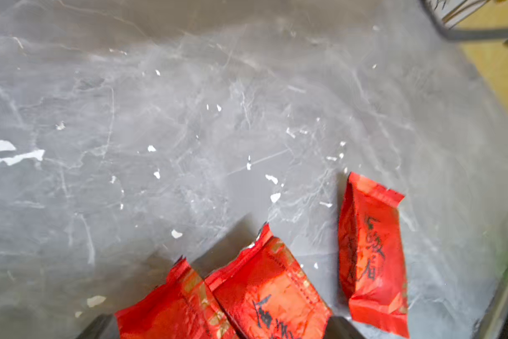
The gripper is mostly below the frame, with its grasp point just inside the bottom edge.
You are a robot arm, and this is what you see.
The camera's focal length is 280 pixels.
How far must you still advance to be level with the red tea bag @ x=371, y=249?

Something like 9.6 centimeters.

Should the end effector go left or right so it's aligned with the red tea bag @ x=371, y=249?

Right, judging by the image.

